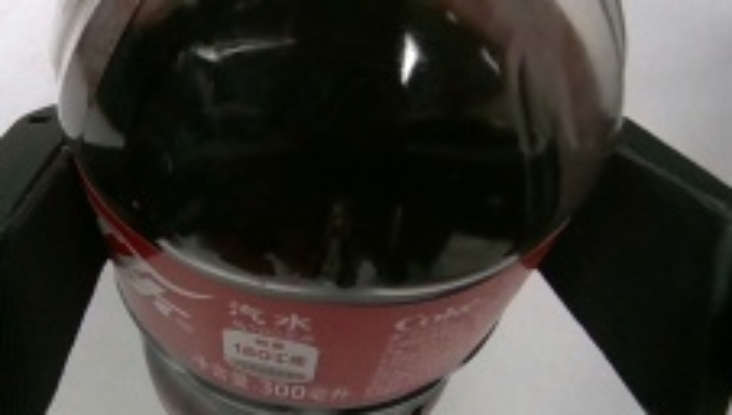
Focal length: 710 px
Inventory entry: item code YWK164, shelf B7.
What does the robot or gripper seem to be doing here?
It seems to be gripping a bottle of dark soda, or getting ready to.
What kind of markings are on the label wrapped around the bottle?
White Chinese characters and other lettering
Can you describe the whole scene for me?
A clear plastic bottle filled with a dark drink sits between two black gripper fingers, seen from above at close range. It has a red label with white writing, some of it in Chinese. The background is a plain, pale surface.
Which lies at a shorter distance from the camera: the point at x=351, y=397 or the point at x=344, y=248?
The point at x=344, y=248, it seems.
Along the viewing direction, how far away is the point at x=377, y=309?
Estimated at 7.6 centimeters.
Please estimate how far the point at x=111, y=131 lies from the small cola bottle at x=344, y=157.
Around 2.6 centimeters.
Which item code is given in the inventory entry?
YWK164
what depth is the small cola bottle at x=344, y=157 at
6.9 centimeters or so.
